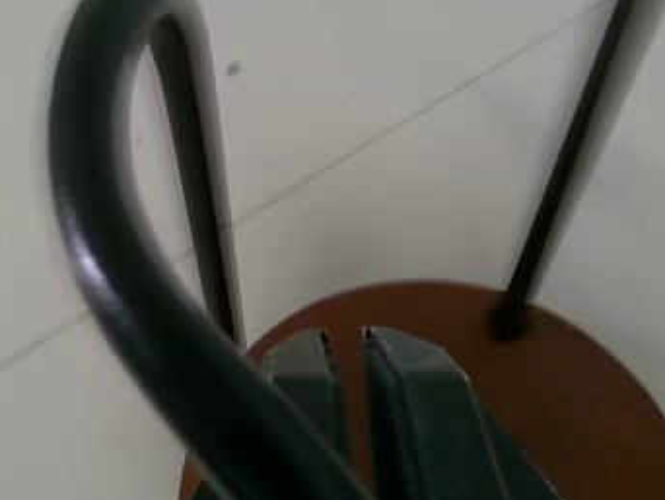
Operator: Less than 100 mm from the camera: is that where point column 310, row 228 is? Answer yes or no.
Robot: No
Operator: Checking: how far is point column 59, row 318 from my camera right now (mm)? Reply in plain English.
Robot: Point column 59, row 318 lies at roughly 228 mm from the camera.
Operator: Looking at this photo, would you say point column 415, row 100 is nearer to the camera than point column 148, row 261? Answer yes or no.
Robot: No
